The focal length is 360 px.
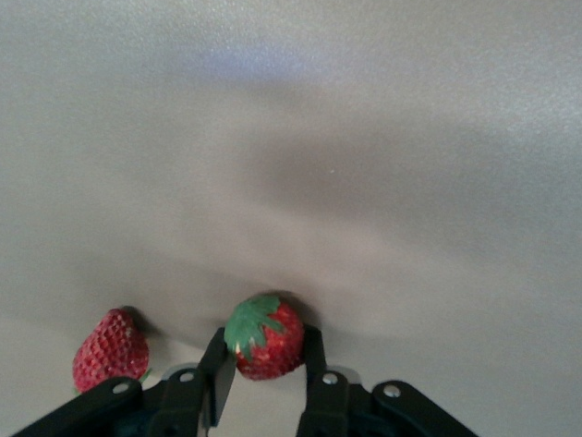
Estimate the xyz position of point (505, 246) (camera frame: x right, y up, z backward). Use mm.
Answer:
(79, -10, -130)

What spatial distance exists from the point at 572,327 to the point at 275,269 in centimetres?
11.9

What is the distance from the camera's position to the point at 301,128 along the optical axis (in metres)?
0.125

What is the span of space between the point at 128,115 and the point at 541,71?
0.457 ft

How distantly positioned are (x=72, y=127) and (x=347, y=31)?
0.349ft

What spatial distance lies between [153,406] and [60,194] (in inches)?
3.68

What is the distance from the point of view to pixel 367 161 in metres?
0.126

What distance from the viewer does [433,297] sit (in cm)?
14.1

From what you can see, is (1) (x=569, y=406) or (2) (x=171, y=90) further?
(1) (x=569, y=406)

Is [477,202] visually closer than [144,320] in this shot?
Yes

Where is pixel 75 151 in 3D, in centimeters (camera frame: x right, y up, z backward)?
(-8.4, 2.6, -13.9)

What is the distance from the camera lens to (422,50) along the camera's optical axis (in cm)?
11.2

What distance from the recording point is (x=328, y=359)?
15.8 centimetres

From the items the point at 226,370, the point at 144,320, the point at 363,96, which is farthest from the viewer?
the point at 144,320

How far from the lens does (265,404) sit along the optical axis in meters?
0.171

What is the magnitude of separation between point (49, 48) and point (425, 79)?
130 millimetres

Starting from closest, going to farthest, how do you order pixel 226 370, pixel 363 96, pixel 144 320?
1. pixel 363 96
2. pixel 226 370
3. pixel 144 320

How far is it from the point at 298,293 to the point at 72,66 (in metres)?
0.120

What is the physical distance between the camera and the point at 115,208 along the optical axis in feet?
0.476

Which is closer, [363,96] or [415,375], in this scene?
[363,96]

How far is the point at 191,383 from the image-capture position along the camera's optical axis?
11.2cm

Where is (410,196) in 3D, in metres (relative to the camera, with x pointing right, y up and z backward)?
(0.043, 0.008, -0.128)

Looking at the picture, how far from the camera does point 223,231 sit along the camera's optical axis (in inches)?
5.61
